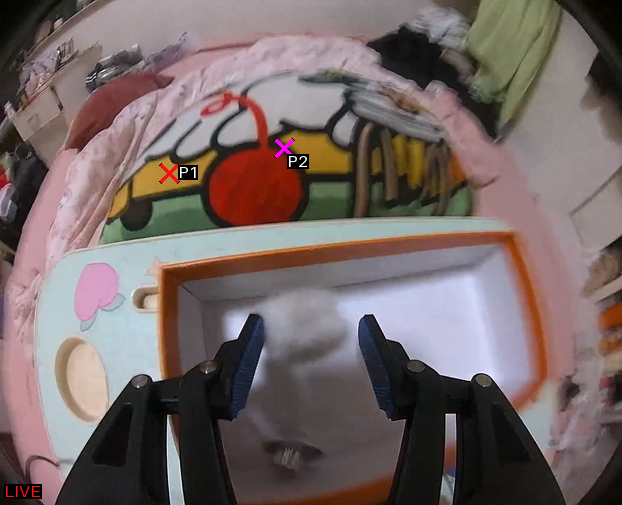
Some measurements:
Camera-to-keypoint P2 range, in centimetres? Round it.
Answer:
16 centimetres
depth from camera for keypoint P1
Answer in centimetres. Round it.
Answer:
16 centimetres
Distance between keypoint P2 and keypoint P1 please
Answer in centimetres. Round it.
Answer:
9 centimetres
